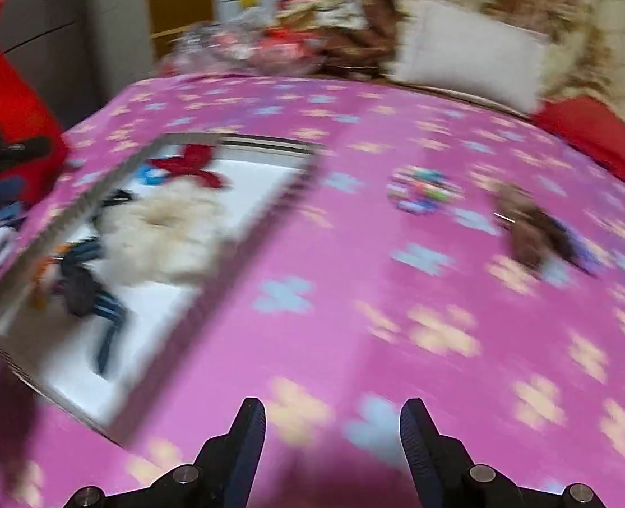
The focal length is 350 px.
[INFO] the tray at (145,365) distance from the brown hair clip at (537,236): 12.5 inches
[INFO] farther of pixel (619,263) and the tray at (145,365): Pixel (619,263)
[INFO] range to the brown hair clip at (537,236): 10.3 inches
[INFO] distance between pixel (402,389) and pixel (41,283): 13.5 inches
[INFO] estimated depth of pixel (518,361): 8.1 inches
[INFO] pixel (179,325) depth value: 7.5 inches
